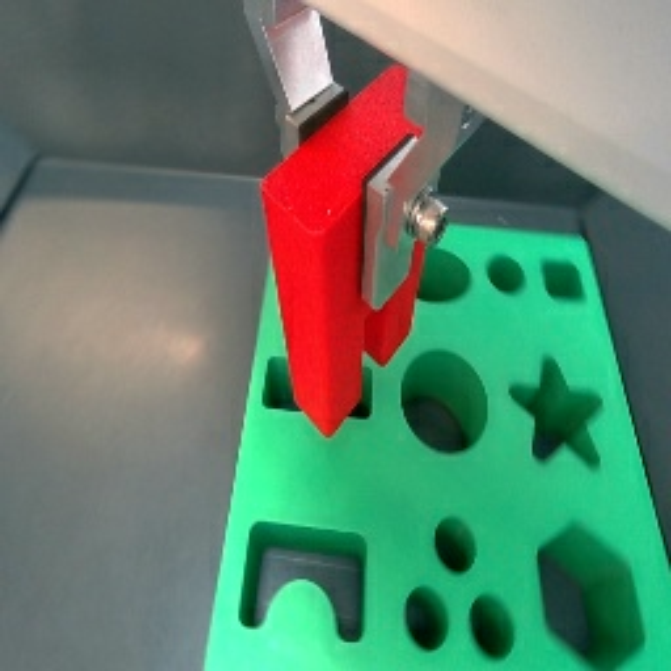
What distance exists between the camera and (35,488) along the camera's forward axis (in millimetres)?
275

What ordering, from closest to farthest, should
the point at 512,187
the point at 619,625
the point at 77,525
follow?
1. the point at 619,625
2. the point at 77,525
3. the point at 512,187

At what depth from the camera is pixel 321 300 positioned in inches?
5.14

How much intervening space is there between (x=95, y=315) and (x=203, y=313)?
0.088 metres

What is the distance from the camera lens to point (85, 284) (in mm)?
347

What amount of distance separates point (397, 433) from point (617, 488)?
0.124m

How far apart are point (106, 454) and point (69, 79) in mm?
253

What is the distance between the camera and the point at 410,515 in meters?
0.222

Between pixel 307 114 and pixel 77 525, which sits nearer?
pixel 307 114

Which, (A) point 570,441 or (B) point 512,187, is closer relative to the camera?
(A) point 570,441

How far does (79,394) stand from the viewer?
0.304 m

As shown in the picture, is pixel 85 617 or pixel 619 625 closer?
pixel 619 625

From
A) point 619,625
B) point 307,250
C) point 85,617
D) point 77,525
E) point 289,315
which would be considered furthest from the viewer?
point 77,525

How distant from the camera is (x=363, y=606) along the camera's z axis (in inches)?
8.25

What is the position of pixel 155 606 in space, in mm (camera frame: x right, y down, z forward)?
(-105, 124, 247)

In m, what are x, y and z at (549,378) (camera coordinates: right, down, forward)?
(0.146, 0.022, 0.268)

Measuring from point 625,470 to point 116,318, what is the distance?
36.4 cm

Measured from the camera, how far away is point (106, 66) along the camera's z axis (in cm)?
34.7

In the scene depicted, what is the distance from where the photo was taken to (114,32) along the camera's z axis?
0.328 meters

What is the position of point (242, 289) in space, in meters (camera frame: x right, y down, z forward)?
(-0.072, -0.029, 0.345)

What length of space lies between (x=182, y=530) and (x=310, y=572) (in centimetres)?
8.6

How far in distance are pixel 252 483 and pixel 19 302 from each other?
0.842 feet

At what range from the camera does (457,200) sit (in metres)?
0.389
